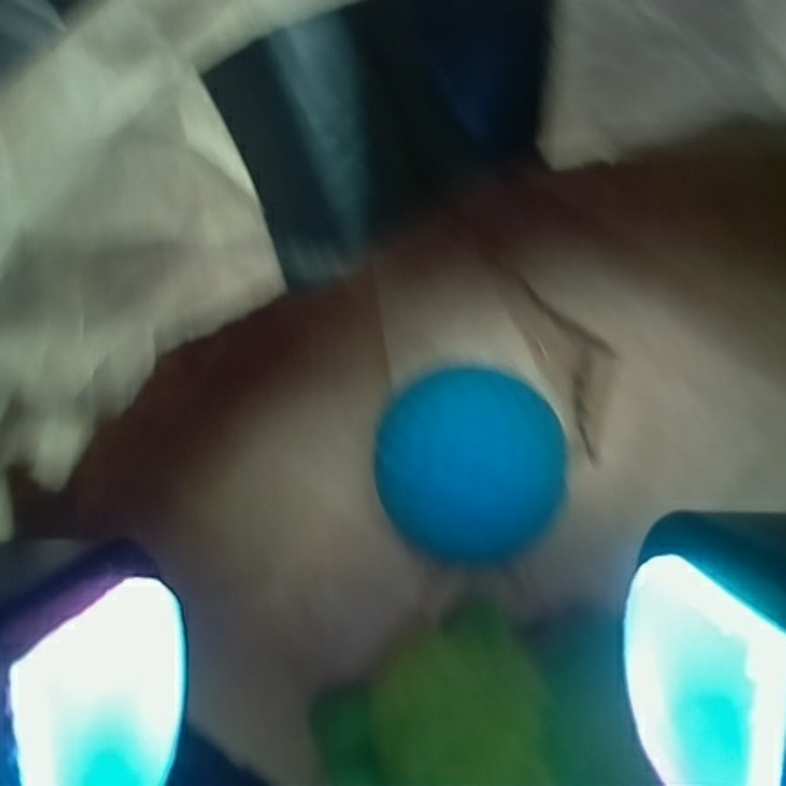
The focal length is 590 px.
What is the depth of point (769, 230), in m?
0.138
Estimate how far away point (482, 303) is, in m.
0.150
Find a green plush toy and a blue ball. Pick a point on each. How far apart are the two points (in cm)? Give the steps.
Green plush toy: at (448, 699), depth ≈ 11.3 cm
Blue ball: at (473, 462), depth ≈ 11.4 cm
Offset across the image ≈ 4.7 cm
Depth offset = 11.4 - 11.3 = 0.1 cm
Distance = √(offset across the image² + depth offset²) = √(4.7² + 0.1²) = 4.7 cm
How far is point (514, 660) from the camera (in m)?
0.115
